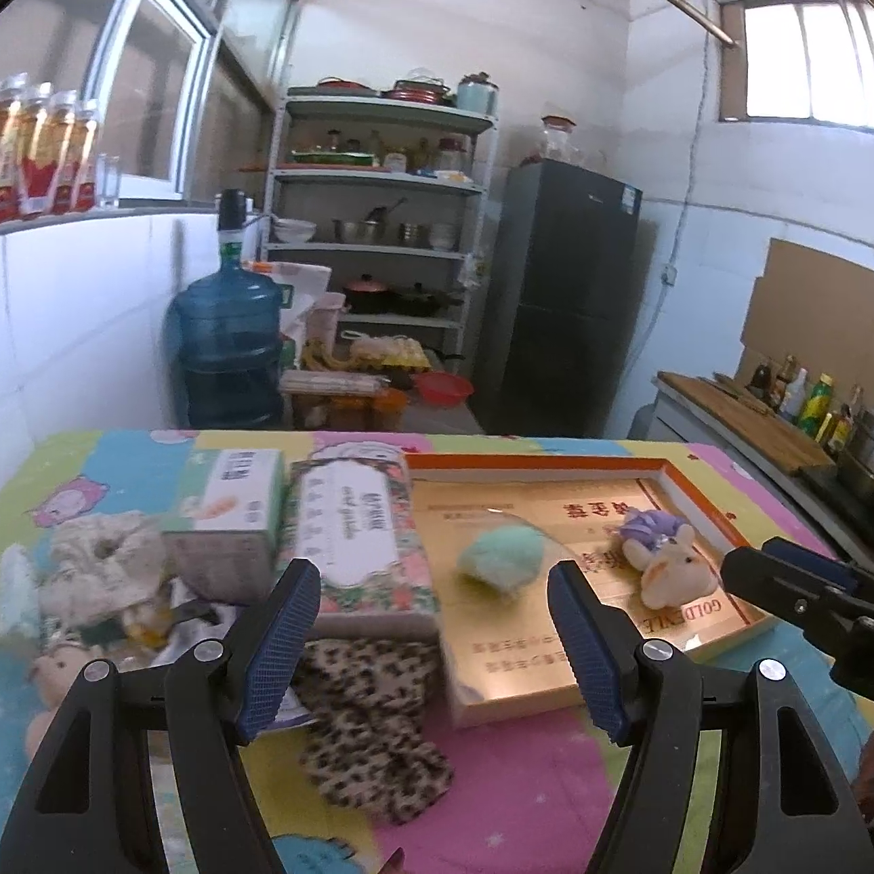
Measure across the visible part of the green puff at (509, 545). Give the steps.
Actual span ~ 4.8 cm
Opposite edges: (487, 587), (521, 523)
Apparent span = sqrt((521 - 487)**2 + (587 - 523)**2) = 72 px
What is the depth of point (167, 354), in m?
0.78
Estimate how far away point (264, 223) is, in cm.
153.8
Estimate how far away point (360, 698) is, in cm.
16.7
